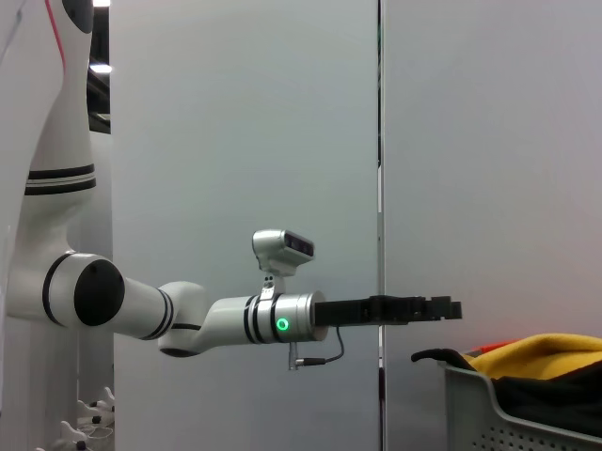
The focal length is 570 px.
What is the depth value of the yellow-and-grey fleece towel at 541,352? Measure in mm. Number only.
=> 665
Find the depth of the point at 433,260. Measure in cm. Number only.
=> 78.0
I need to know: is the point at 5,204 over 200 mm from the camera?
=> Yes
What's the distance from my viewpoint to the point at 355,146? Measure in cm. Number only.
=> 79.1
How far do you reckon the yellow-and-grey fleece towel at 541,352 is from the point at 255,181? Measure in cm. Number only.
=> 42.8
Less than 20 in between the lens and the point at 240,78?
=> No
